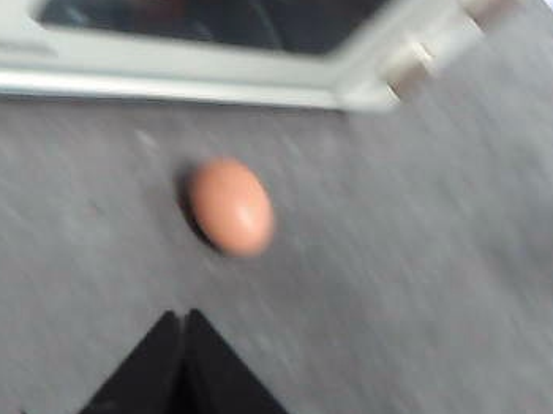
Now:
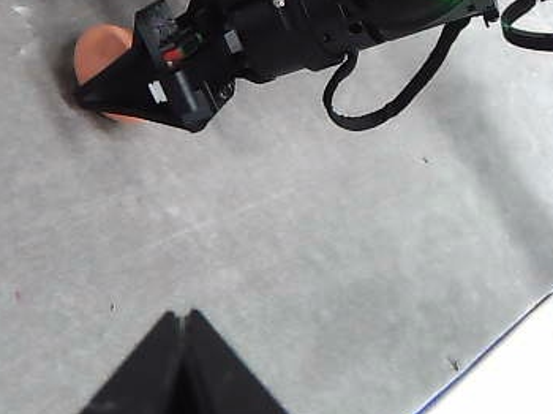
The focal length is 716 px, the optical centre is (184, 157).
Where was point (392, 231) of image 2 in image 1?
[481, 396]
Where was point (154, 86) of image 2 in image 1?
moved
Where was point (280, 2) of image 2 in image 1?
moved
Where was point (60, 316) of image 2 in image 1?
out of view
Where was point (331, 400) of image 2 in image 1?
out of view
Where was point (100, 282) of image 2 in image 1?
hidden
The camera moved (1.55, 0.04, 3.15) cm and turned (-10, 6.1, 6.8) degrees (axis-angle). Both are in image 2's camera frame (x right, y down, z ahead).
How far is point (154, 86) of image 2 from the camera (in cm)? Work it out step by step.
Match in image 1: it moved, so can't triangulate
Estimated depth ≈ 36.7 cm
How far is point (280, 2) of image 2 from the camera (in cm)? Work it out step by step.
Match in image 1: it moved, so can't triangulate
Estimated depth ≈ 32.4 cm
